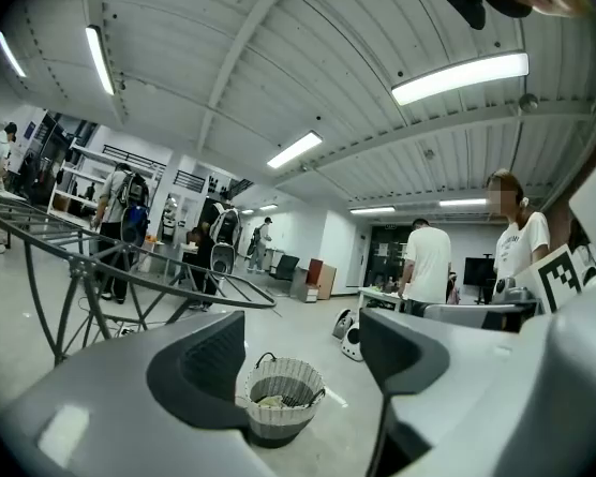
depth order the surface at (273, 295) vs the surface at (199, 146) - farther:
The surface at (273, 295)
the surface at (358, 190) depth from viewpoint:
381 centimetres
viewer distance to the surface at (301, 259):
461 centimetres
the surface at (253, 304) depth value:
56 centimetres
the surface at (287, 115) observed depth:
194 centimetres
